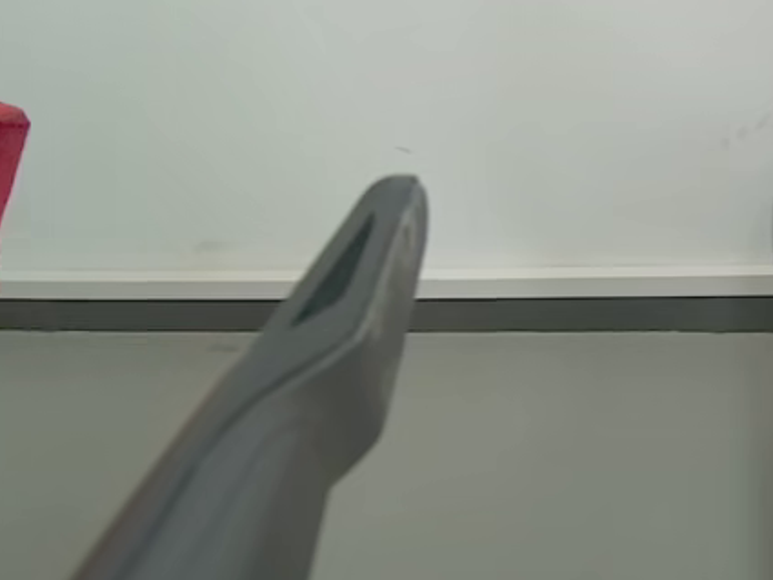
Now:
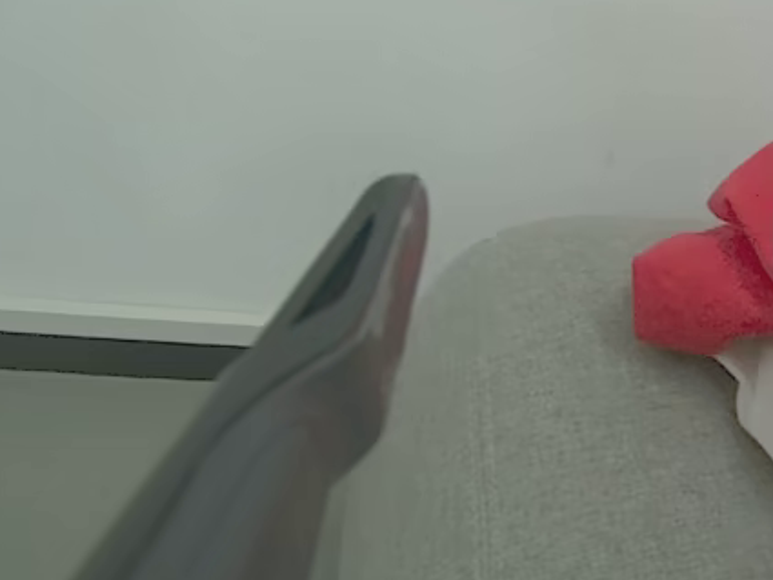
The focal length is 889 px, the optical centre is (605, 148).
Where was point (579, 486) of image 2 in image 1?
out of view
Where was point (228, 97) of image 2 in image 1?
[627, 69]
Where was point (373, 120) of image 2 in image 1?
[757, 70]
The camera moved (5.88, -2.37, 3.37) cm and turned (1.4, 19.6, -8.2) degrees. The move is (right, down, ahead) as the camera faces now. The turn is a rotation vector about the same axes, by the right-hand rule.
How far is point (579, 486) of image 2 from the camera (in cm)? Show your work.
Match in image 1: out of view, so can't triangulate
Depth ≈ 30.7 cm
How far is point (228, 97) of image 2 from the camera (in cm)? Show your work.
Match in image 1: (627, 69)
Lens distortion: small
Corrected for the turn = (627, 69) rotated by (-1.4, -19.6, 8.2) degrees = (325, 69)
Shift in x = 325 - 228 = 97 px
Pixels from centre = 325 - 605 = -280 px
Depth = (focal length · move right - pixels from centre · move ahead) / shift = (889 · 5.88 - (-280) · 3.37) / 97 = (5227.32 - (-943.6)) / 97 = 6170.92 / 97 = 63.6 cm
